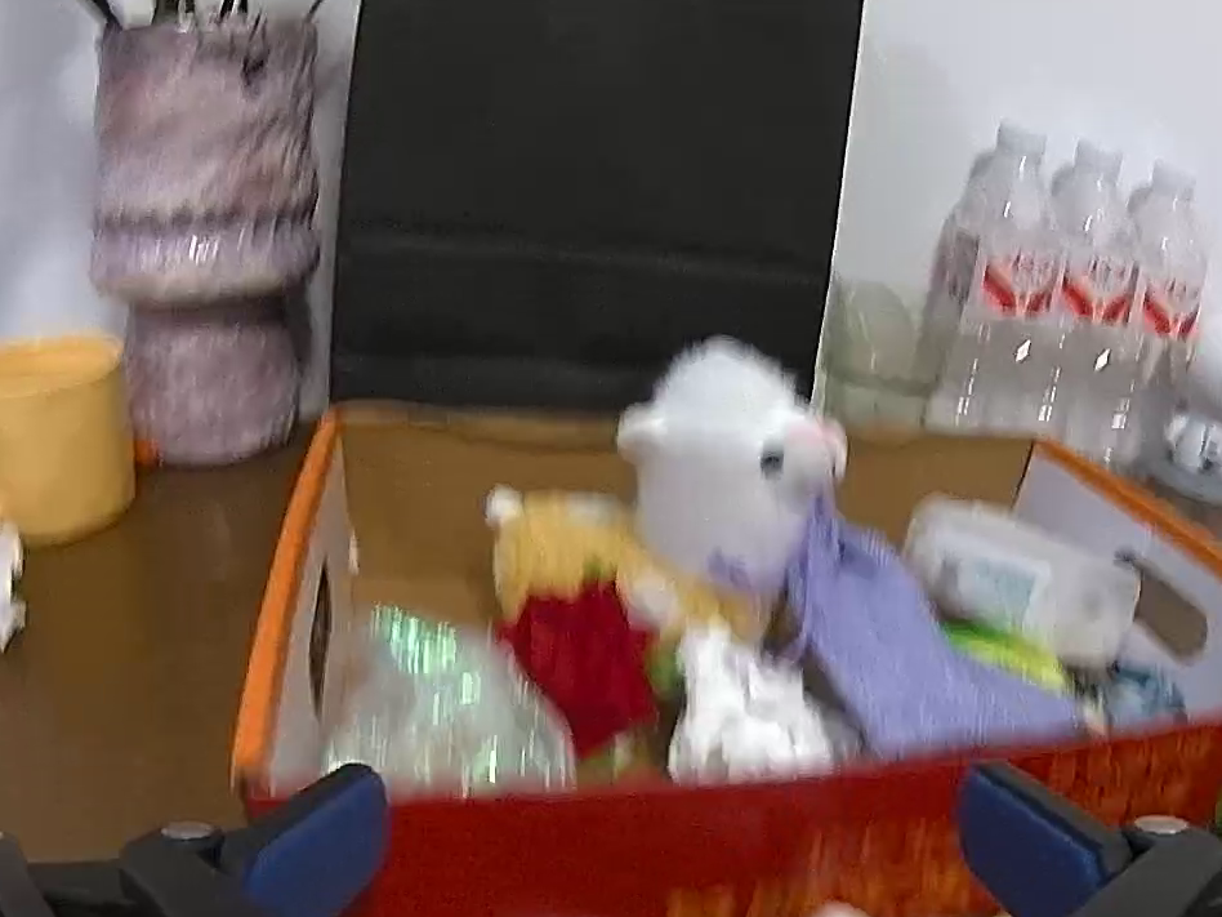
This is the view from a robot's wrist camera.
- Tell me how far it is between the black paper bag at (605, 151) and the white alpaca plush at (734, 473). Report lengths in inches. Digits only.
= 9.7
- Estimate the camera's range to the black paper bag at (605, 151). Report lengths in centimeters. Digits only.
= 45.1
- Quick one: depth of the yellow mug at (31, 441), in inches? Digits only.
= 14.4
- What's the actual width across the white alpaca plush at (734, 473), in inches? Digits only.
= 2.5
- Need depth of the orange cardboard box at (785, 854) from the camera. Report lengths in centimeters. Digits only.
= 20.5
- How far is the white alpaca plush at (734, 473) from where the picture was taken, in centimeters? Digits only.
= 28.5
